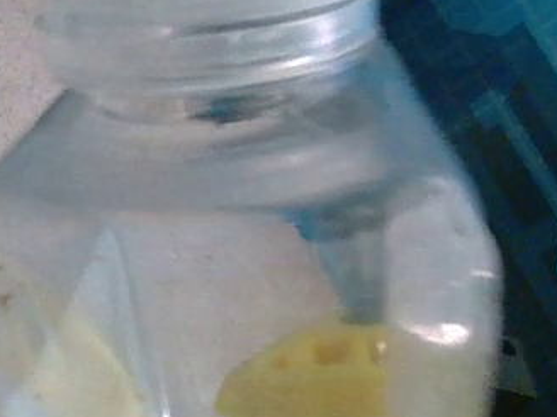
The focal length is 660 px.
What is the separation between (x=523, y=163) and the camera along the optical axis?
69.2 cm

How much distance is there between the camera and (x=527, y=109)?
687 mm

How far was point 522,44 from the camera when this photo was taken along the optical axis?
68.5 cm

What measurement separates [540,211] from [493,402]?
56.4 centimetres

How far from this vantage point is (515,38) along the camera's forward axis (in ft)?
2.26

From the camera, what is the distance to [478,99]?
2.323 feet

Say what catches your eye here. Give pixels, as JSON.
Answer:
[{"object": "clear plastic bottle", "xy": [223, 270]}]

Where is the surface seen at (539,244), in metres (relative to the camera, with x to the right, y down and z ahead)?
(0.265, 0.038, 0.690)

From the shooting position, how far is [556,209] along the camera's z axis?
0.68 meters

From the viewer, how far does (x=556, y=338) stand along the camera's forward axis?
0.69 metres

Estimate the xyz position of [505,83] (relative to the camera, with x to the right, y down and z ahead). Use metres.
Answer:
(0.229, -0.126, 0.695)

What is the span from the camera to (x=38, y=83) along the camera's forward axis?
1.680 ft
